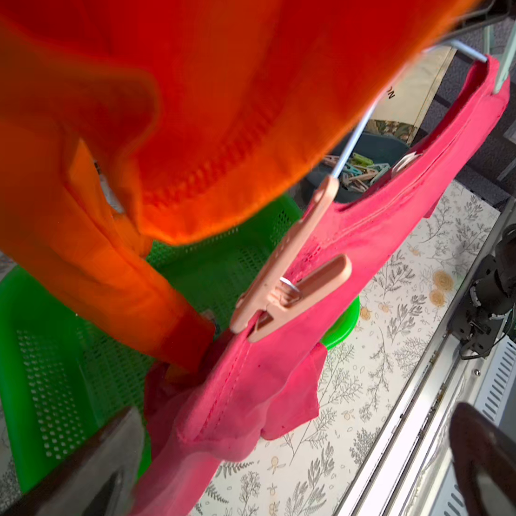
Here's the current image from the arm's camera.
With the gripper as reference, the green basket seen at 68,376 sits to the left.
Reaching the peach clothespin seen at 273,295 means the fingers travel 1 centimetre left, 0 centimetres up and 5 centimetres forward.
For the fingertips to be even with the green basket seen at 68,376, the arm must advance 20 centimetres.
